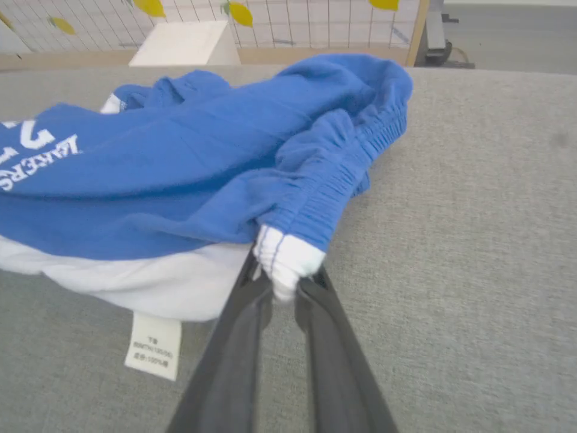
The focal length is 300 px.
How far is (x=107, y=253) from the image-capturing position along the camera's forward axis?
0.152 metres

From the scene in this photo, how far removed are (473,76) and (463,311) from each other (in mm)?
220

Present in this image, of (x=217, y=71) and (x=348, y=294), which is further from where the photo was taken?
(x=217, y=71)

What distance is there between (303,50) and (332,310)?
0.843 meters

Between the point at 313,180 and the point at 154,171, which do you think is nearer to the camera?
the point at 313,180

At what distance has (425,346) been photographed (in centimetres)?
16.5

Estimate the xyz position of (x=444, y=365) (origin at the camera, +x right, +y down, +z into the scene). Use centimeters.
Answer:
(8.2, 7.8, 16.0)

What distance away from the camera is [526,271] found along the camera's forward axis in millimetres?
178

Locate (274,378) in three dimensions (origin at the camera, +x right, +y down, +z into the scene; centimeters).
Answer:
(-0.7, 9.0, 16.6)

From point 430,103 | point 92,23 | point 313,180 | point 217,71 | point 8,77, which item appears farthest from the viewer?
point 92,23

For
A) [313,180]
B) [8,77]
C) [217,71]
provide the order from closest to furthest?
[313,180] < [217,71] < [8,77]

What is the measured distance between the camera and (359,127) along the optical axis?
166 mm

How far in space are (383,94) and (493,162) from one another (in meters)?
0.099

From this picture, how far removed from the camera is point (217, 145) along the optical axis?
0.185 metres

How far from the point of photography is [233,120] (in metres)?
0.186

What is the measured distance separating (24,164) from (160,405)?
0.537 feet

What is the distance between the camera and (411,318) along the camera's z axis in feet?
0.565

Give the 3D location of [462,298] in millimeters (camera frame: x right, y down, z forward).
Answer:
(99, 47, 174)

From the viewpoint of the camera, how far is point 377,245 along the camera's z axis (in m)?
0.194

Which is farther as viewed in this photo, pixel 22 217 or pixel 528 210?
pixel 528 210

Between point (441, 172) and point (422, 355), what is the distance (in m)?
0.124

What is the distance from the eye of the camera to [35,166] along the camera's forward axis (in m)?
0.168

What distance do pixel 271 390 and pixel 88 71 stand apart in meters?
0.416
